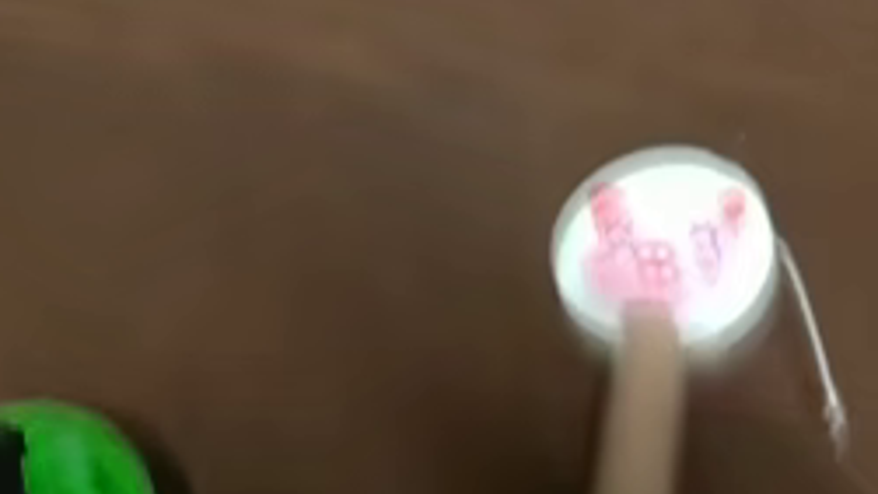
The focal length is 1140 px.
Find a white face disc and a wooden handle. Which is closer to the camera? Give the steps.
White face disc: at (662, 239), depth: about 25.3 cm
Wooden handle: at (638, 446), depth: about 22.0 cm
Comparison: 22.0 < 25.3
Answer: wooden handle
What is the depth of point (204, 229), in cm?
26.9
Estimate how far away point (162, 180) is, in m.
0.28
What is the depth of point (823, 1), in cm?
34.3
